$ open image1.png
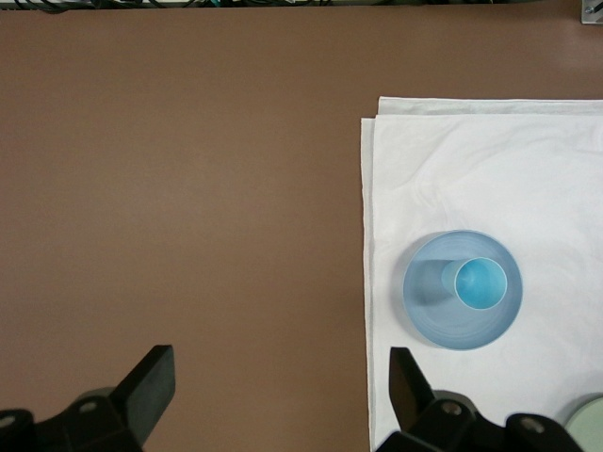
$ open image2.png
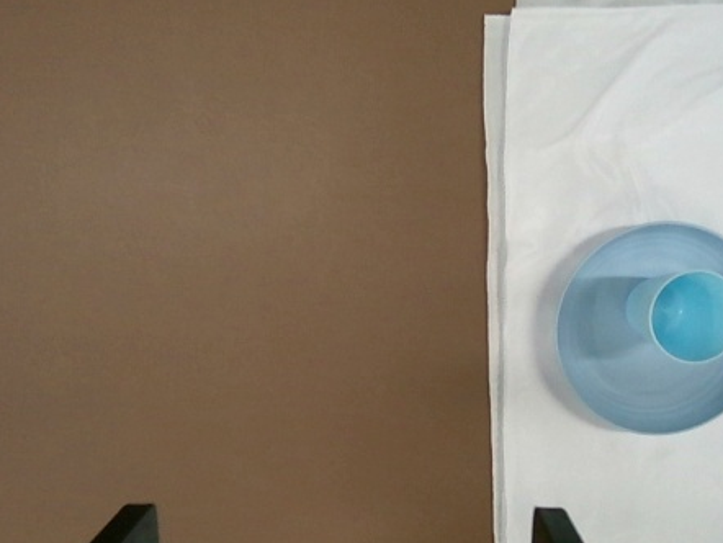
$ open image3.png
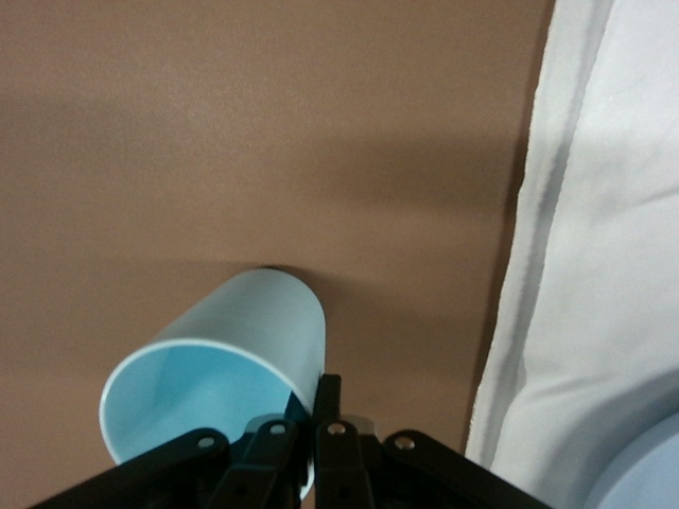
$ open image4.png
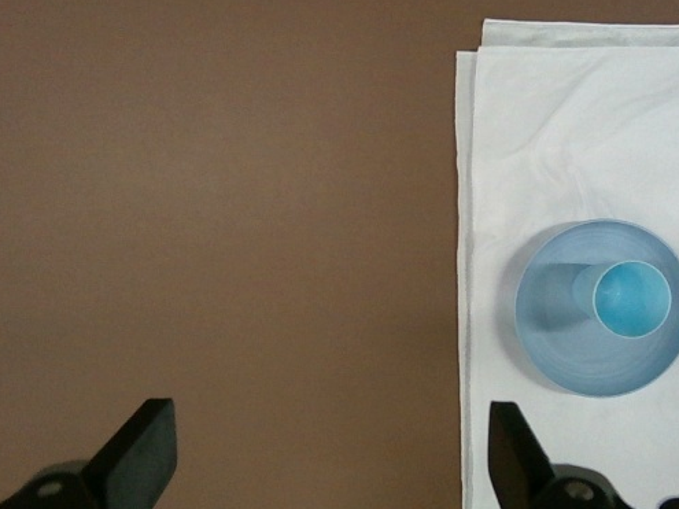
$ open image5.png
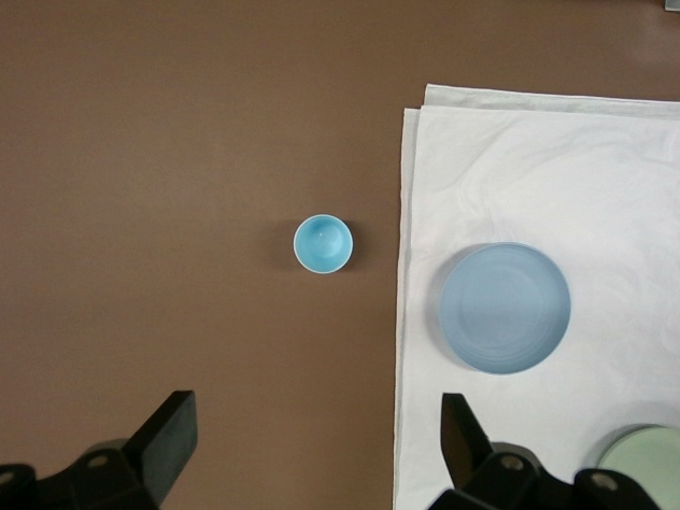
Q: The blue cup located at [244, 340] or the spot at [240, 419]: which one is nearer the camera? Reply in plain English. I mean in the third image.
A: The blue cup located at [244, 340] sits closer.
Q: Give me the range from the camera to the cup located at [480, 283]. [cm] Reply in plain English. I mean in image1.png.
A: 57.1 cm from the camera.
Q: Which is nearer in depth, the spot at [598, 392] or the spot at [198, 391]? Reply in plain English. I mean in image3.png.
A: The spot at [198, 391].
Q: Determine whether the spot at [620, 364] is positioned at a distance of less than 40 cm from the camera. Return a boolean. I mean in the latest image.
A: False
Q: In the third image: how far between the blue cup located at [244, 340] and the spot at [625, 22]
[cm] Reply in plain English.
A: 19.9 cm or so.
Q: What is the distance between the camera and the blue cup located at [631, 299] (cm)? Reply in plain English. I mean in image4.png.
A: It's roughly 54.7 cm from the lens.
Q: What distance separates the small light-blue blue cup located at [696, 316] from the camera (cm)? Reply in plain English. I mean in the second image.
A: About 54.4 cm.
